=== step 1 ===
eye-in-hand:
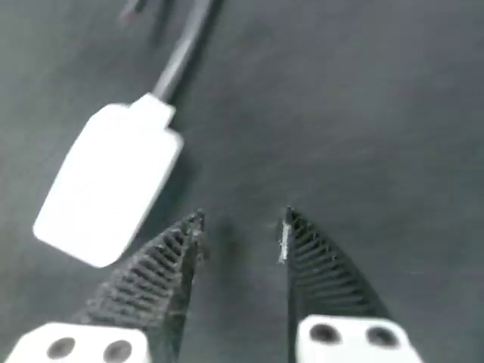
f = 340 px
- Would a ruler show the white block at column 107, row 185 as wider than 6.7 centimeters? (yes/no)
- No.
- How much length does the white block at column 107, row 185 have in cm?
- 6.3 centimeters.
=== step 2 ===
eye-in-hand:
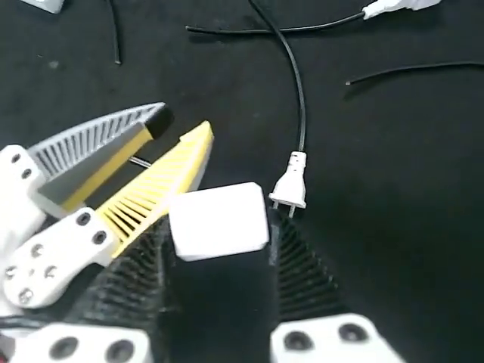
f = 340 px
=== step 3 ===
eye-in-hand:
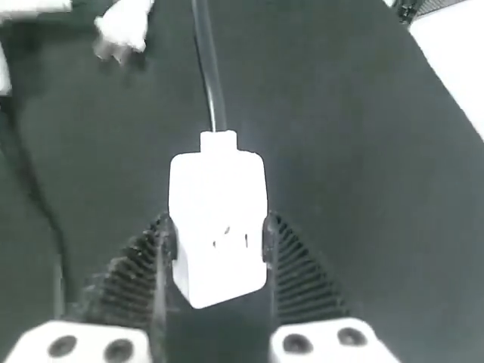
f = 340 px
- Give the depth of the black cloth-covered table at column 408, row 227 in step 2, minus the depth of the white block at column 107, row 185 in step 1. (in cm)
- 12.8 centimeters.
